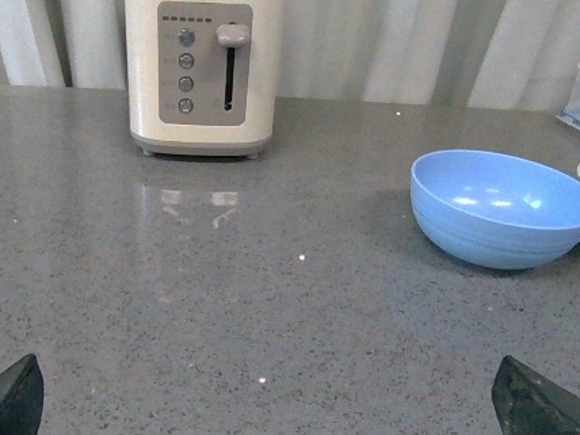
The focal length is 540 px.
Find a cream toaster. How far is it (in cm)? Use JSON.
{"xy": [205, 10], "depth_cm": 47.2}
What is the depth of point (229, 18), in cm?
47.6
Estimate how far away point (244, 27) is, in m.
0.47
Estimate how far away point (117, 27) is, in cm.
74.1
